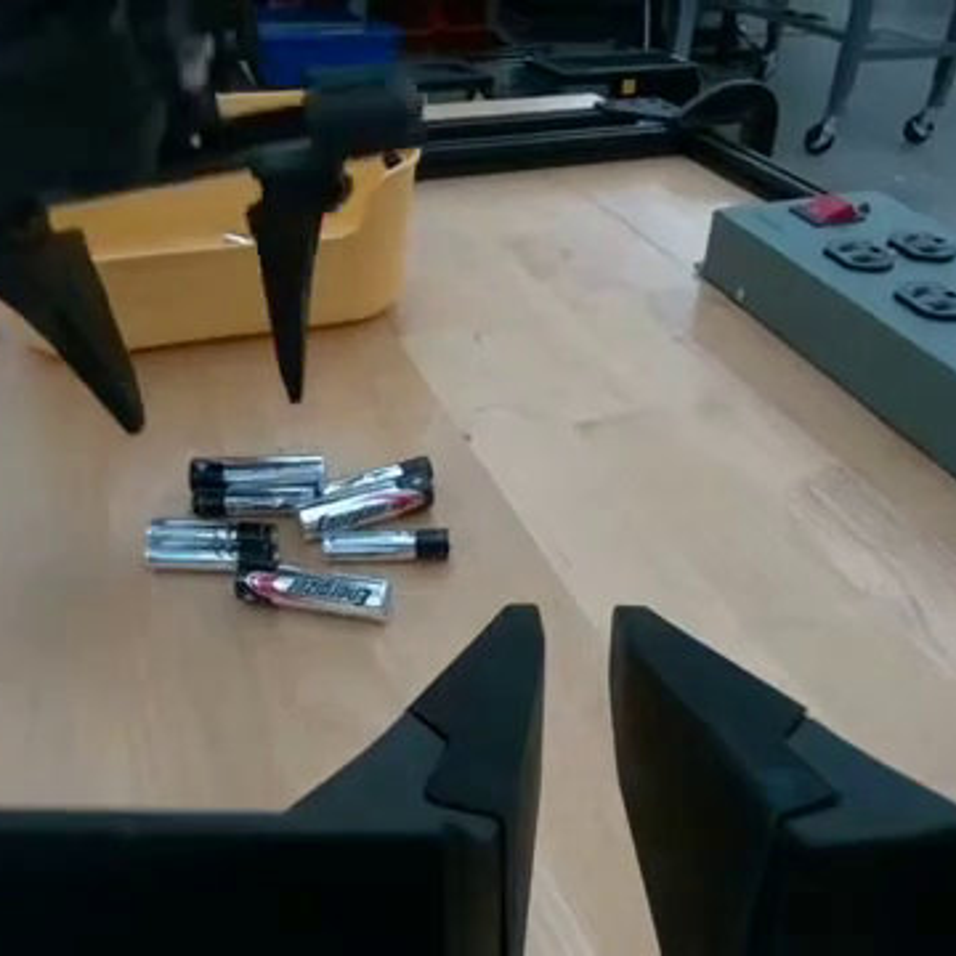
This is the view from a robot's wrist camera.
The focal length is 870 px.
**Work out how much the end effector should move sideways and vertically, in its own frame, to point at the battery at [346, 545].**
left: 6.3 centimeters and down: 6.6 centimeters

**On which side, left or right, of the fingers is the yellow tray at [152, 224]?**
left

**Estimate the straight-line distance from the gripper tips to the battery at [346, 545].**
19.1 centimeters

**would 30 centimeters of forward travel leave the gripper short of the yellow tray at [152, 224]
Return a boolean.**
true

